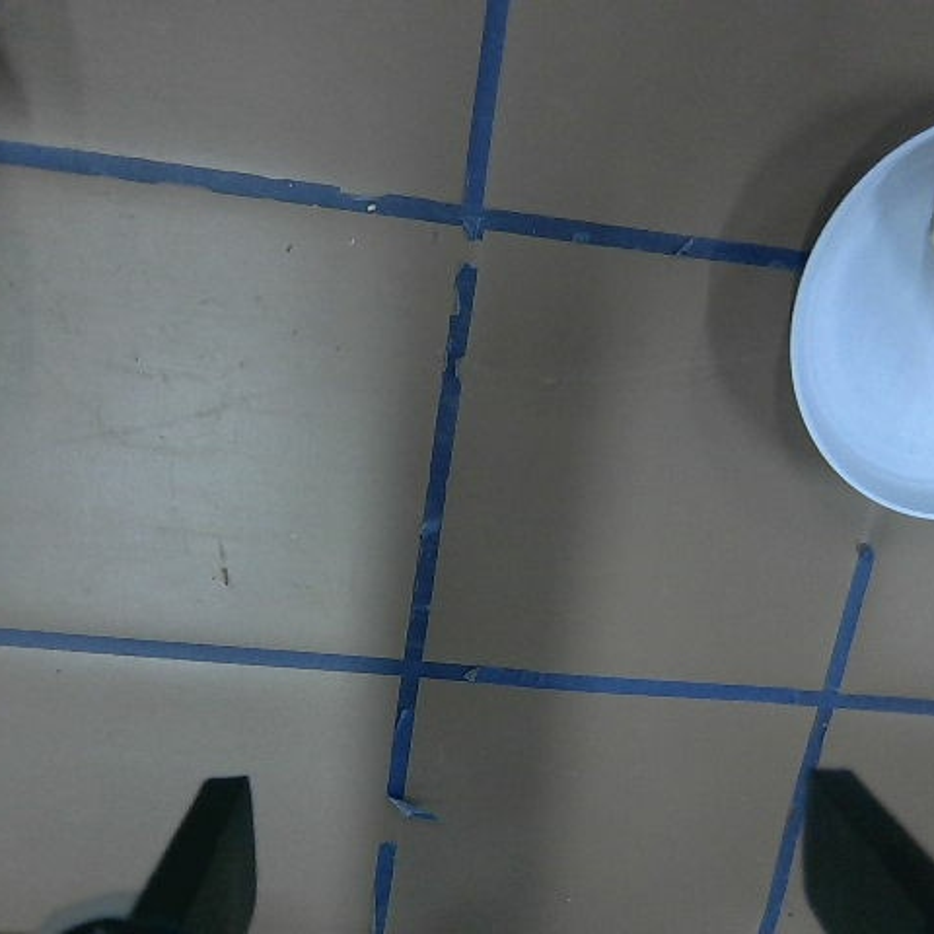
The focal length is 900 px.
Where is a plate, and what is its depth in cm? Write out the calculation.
Pixel: (896, 407)
Opposite edges: (929, 129), (929, 518)
Size in pixels = 518 - 129 = 389 px
Real size ≈ 19.2 cm
Distance = focal length · real size / size in pixels = 900 · 19.2 / 389 = 44.4 cm
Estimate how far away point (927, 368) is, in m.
0.464
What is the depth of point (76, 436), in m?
0.440
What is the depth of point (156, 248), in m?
0.418
